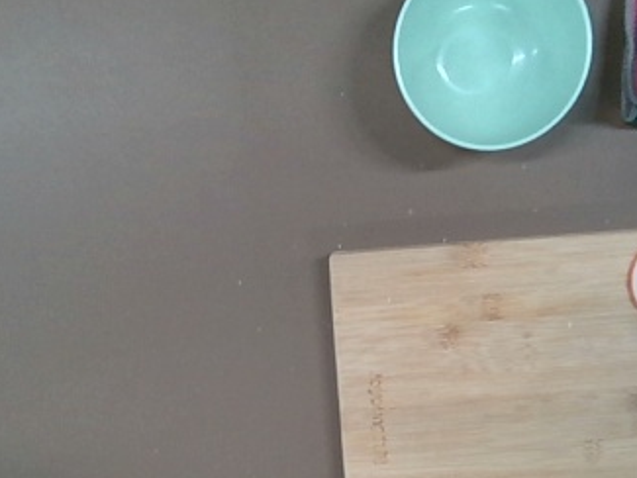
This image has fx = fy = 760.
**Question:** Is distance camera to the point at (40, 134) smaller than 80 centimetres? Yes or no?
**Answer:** Yes

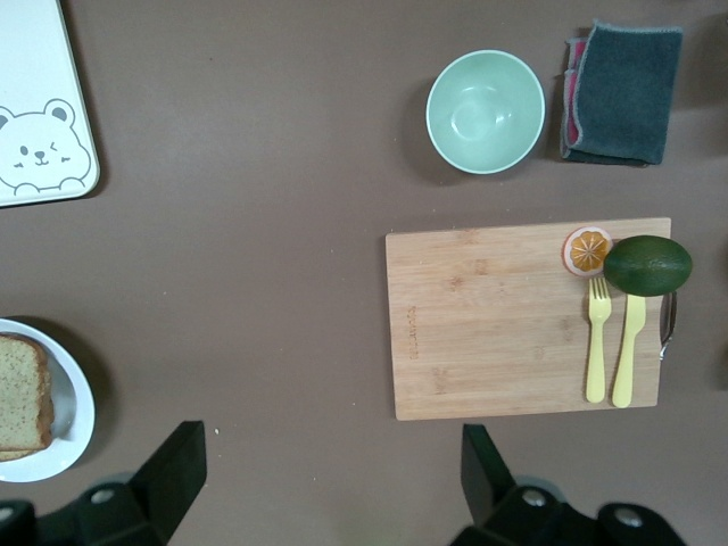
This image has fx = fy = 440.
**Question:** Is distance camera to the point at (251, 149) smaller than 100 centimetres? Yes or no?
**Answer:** Yes

